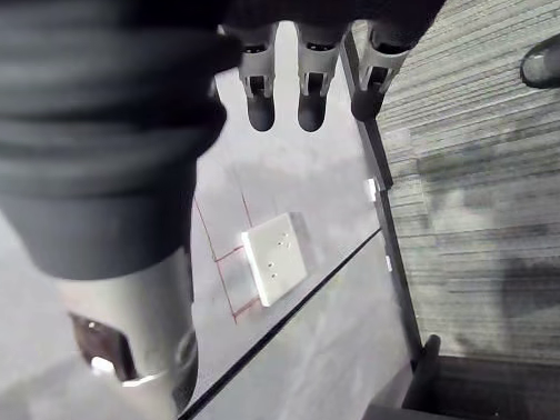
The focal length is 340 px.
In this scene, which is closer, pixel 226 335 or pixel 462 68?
pixel 226 335

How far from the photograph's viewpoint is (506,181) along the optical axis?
0.534 meters

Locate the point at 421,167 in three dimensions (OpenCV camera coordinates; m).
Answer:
(0.253, -0.077, 0.596)

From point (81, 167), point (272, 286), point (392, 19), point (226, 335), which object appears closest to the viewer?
point (81, 167)

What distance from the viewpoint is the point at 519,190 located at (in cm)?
52.6

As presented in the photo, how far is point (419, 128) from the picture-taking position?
0.581m

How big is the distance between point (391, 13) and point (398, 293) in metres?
0.637

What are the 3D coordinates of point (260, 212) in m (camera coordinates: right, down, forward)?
(-0.020, 0.003, 0.340)

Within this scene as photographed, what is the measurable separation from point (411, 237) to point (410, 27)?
603mm

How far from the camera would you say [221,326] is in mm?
280

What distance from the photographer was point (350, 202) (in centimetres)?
52.5

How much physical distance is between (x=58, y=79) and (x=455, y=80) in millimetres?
618

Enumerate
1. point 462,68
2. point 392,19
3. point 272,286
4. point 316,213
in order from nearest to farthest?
point 392,19, point 272,286, point 316,213, point 462,68

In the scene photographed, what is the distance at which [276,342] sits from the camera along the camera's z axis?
13.12 inches

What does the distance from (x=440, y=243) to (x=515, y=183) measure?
0.155 meters

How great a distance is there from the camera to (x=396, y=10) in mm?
73

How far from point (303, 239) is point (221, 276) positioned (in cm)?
13.8

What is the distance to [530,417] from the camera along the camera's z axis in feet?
1.984

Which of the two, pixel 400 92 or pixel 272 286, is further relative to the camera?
pixel 400 92

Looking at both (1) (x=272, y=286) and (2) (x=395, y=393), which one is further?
(2) (x=395, y=393)

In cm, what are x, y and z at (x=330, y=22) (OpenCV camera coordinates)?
(1.1, -4.0, 7.1)

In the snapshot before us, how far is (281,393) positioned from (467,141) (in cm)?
47.6

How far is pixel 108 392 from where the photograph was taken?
199mm
